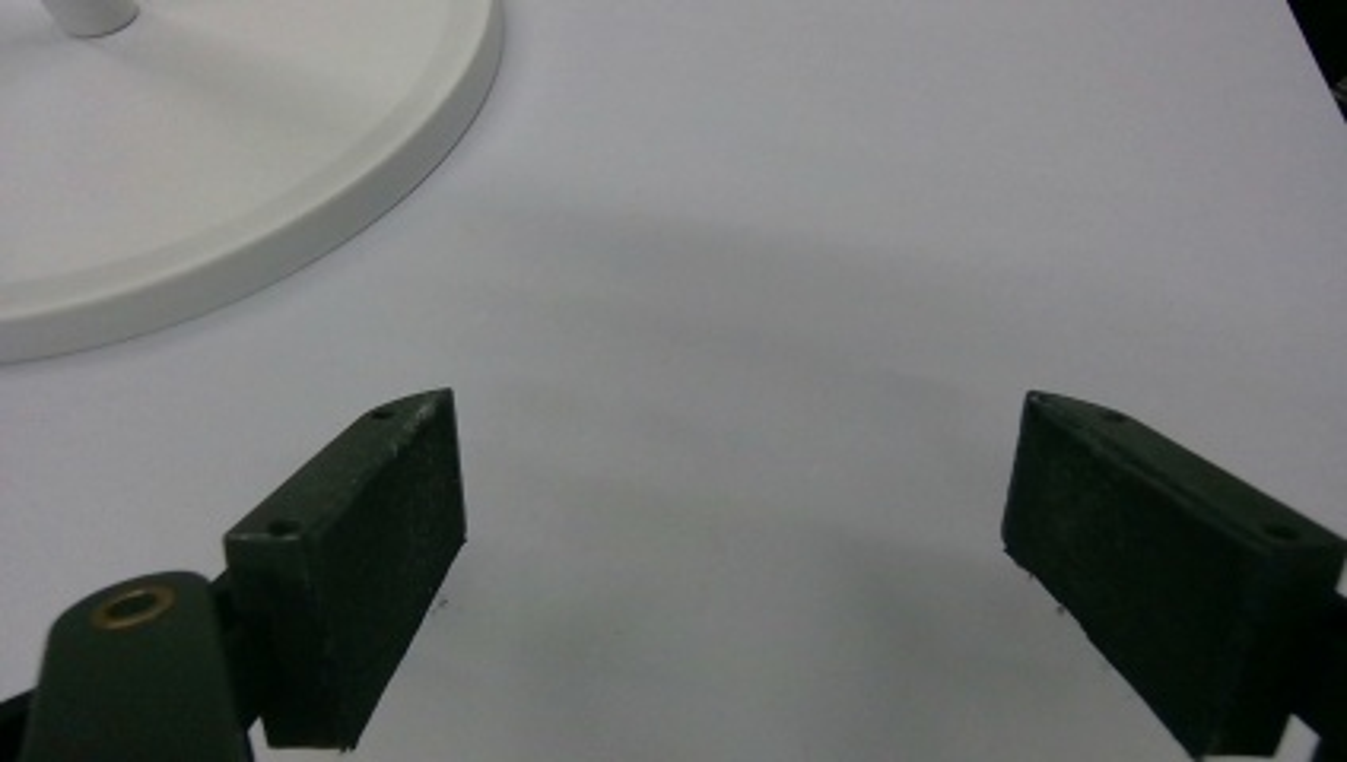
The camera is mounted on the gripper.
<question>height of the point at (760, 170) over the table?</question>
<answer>About 0 millimetres</answer>
